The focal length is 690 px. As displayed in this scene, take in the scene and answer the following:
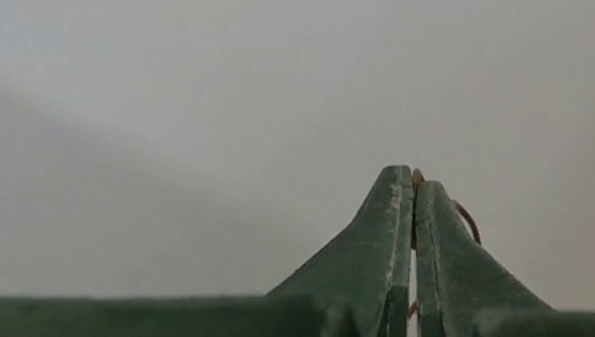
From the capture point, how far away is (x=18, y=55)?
1.669 feet

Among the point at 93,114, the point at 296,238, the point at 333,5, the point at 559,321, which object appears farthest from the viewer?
the point at 296,238

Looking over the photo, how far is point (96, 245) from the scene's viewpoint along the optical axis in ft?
1.951

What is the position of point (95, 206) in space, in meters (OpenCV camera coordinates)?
(-0.153, 0.028, 0.575)

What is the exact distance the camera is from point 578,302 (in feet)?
2.213

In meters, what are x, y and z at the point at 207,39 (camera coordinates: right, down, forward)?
(-0.063, -0.094, 0.511)

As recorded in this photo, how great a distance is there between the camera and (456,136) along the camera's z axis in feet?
1.875

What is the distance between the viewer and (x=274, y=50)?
0.519 meters

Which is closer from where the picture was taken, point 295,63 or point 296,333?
point 296,333

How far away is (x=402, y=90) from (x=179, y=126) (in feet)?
0.567

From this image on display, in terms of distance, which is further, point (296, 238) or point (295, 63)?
point (296, 238)

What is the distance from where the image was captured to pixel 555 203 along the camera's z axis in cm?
61.4

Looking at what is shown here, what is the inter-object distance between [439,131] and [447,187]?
5.6 centimetres

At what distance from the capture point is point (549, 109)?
1.855 feet

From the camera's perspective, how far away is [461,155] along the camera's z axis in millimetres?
582

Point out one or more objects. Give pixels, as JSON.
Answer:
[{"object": "thin brown wire", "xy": [469, 221]}]

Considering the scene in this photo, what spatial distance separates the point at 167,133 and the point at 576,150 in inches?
13.67
